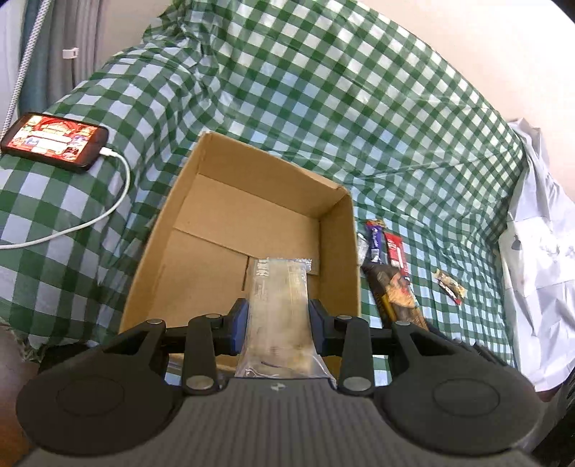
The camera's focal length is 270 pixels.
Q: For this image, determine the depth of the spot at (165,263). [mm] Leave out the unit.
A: 364
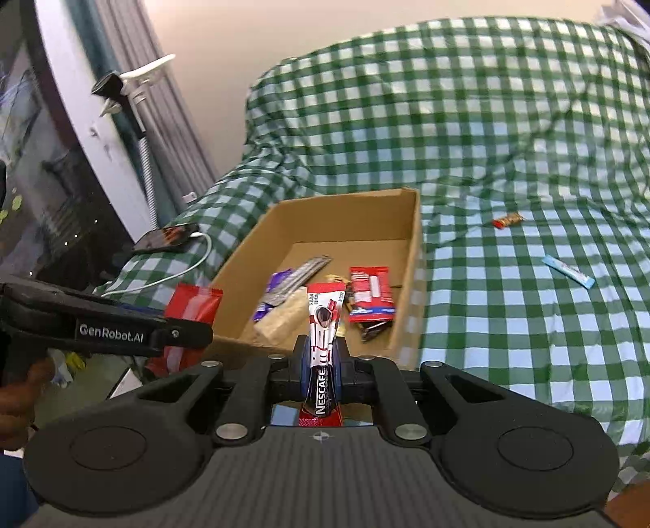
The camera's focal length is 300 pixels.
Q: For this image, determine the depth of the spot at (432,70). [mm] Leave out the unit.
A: 576
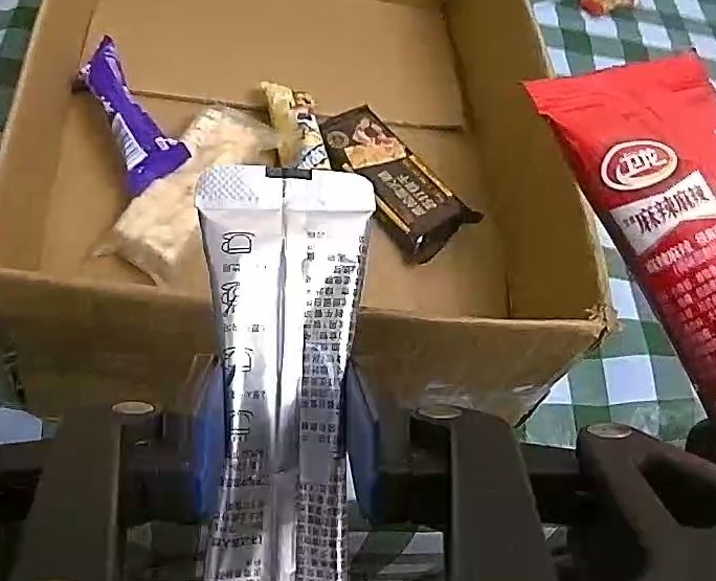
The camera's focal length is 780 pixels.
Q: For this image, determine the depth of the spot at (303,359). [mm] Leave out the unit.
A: 145
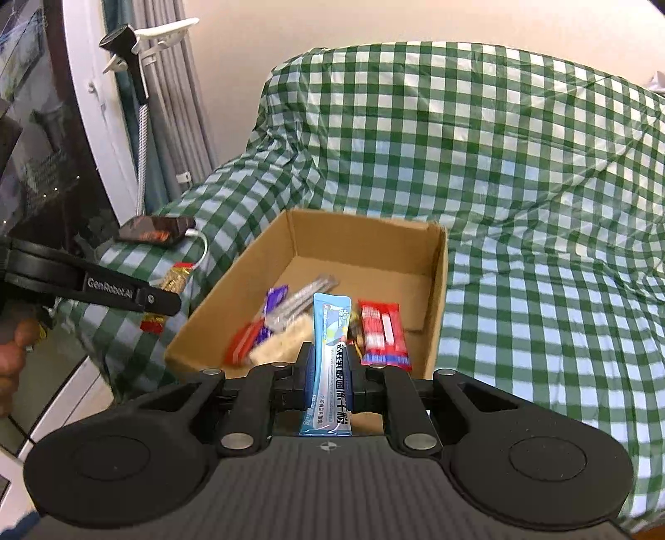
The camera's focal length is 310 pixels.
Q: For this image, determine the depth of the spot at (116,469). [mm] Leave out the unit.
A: 39
